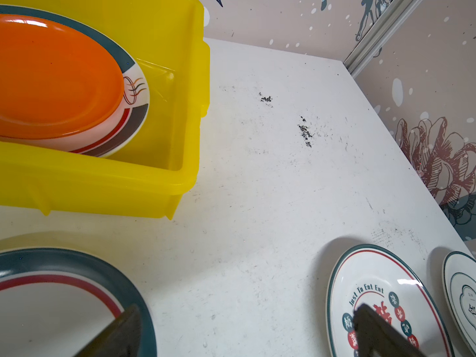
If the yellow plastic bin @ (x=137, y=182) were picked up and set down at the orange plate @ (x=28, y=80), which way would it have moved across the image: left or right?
left
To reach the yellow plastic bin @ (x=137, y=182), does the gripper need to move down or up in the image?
up
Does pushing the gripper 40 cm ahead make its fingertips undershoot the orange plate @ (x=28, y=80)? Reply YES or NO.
NO
